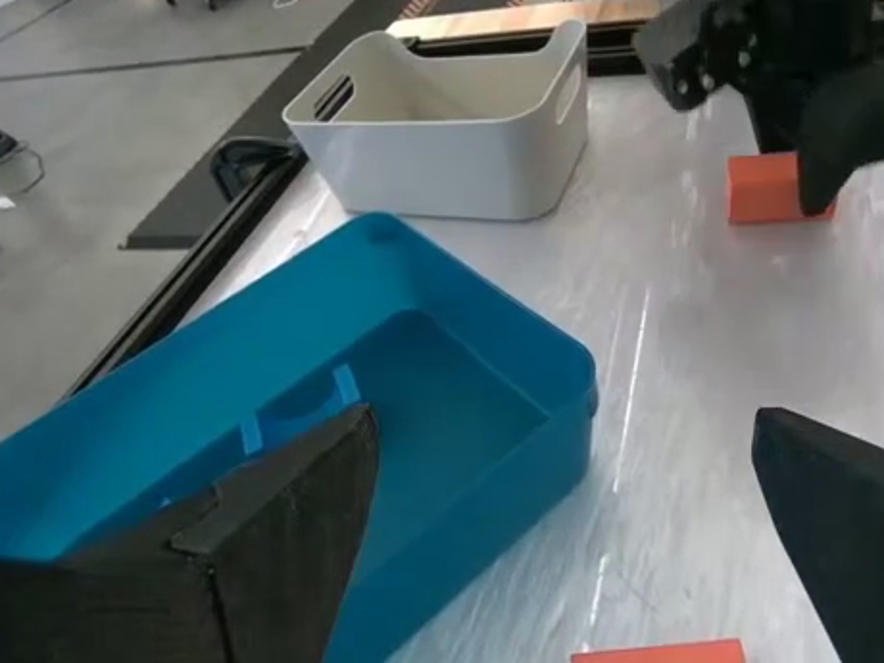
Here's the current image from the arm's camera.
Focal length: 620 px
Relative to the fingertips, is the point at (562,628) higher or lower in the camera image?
lower
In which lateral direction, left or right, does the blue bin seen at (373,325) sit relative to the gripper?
left
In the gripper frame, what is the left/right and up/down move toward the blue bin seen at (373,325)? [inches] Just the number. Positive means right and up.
(-3.8, -3.0)
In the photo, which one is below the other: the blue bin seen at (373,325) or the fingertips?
the fingertips
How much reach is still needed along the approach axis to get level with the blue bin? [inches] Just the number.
10.3
